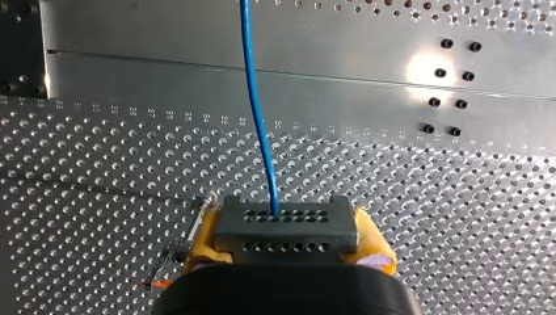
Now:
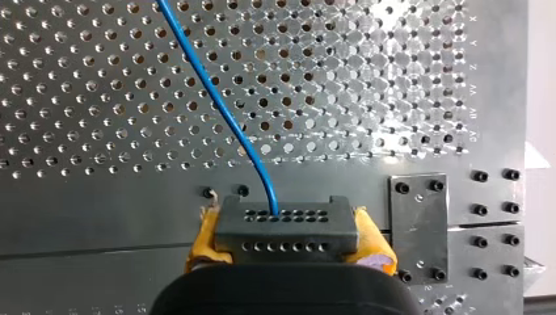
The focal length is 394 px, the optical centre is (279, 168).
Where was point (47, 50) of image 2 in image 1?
out of view
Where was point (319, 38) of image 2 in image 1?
out of view
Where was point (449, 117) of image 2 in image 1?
out of view
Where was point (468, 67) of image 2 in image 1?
out of view
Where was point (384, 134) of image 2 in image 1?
out of view
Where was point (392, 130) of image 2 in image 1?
out of view
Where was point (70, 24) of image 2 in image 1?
out of view
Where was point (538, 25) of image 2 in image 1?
out of view
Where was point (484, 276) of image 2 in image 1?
out of view
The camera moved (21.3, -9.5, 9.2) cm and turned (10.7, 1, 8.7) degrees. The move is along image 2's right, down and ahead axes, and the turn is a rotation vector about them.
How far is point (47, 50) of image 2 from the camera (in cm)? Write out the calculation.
Same point in image 1: out of view, so can't triangulate
Depth by eye ~ 32.3 cm
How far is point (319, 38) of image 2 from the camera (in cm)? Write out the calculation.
Same point in image 1: out of view, so can't triangulate
Depth by eye ~ 33.5 cm
